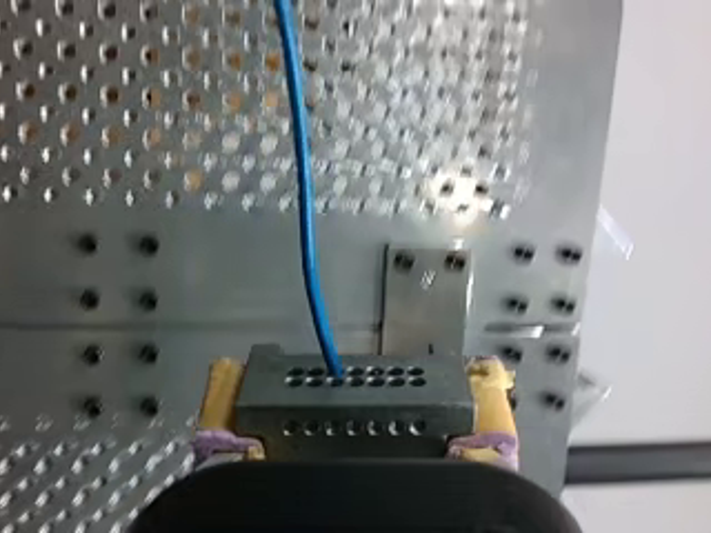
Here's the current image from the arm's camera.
what depth is the point at (x=469, y=254) at 39 cm
What distance separates the point at (x=18, y=218) from the camera? 35 cm
Give me the range from the camera to the small metal holder plate at (x=427, y=298). 39 cm
Next: the point at (x=445, y=340) or the point at (x=47, y=129), which is closer to the camera? The point at (x=47, y=129)
What is the Euclidean distance between the small metal holder plate at (x=427, y=298) and the point at (x=445, y=340)? 3 cm
Roughly how far is the point at (x=596, y=41) from the point at (x=121, y=356) in the actual scene? 32 cm
Quick one: depth of the point at (x=596, y=41)? 38 cm
Distance of the point at (x=452, y=121) from the lens? 38 cm
